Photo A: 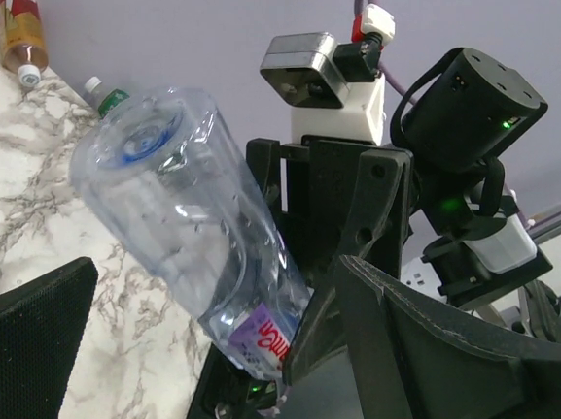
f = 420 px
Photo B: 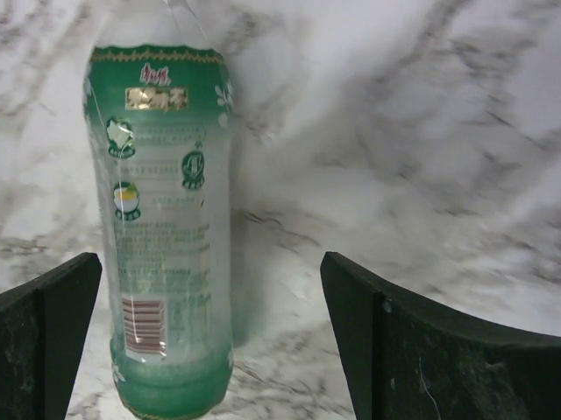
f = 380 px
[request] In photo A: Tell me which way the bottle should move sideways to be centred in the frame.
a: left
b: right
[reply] b
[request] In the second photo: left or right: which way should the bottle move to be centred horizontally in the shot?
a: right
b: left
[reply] a
